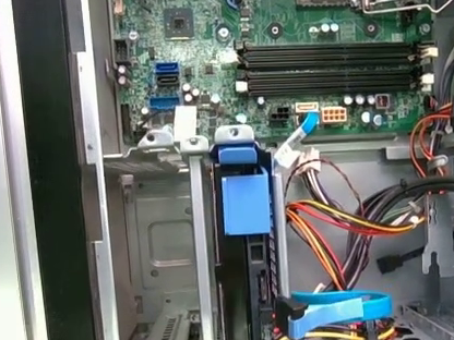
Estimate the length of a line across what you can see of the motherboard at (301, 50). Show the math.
Physical size: about 22.9 cm
Opposite edges: (114, 50), (421, 50)
Size in pixels = 421 - 114 = 307 px
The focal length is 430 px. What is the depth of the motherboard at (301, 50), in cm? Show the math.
Distance from the camera = focal length * physical size / size in pixels = 430 * 22.9 / 307 = 32.1 cm
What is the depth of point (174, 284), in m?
0.35
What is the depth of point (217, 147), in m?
0.19
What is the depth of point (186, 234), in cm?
34.5
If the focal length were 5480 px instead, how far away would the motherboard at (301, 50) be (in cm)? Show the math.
Distance from the camera = focal length * physical size / size in pixels = 5480 * 22.9 / 307 = 408.8 cm
